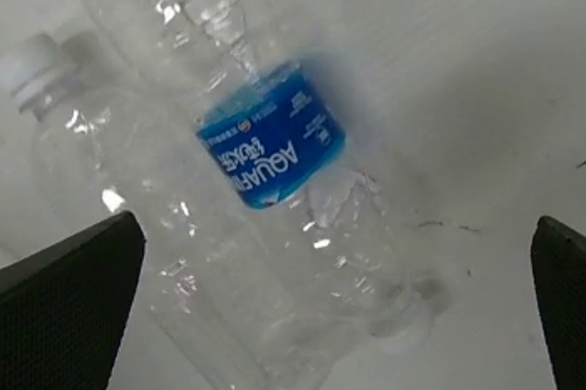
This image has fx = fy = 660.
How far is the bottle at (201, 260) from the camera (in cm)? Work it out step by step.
True size: about 24.1 cm
Endpoints: (15, 48), (314, 389)
Size in pixels = sqrt((314 - 15)^2 + (389 - 48)^2) = 454 px
Distance = focal length * true size / size in pixels = 660 * 24.1 / 454 = 35.0 cm
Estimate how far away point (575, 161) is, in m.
0.327
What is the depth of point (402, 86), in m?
0.315
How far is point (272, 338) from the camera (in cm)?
36.8
